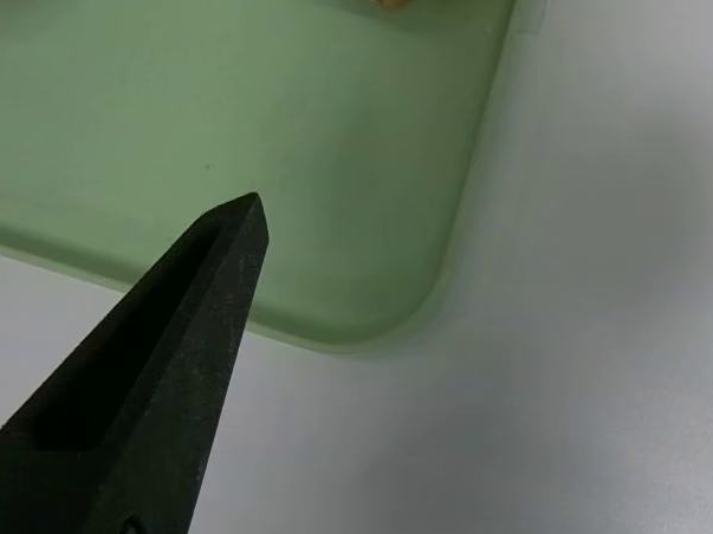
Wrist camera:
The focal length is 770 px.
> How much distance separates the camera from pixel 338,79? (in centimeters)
24.4 cm
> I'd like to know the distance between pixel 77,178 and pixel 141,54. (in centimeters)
4.6 cm
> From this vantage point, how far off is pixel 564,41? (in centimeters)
22.3 cm
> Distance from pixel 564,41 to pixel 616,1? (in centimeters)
2.0 cm
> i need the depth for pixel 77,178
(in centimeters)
27.0 cm
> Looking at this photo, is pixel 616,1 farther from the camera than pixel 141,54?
no
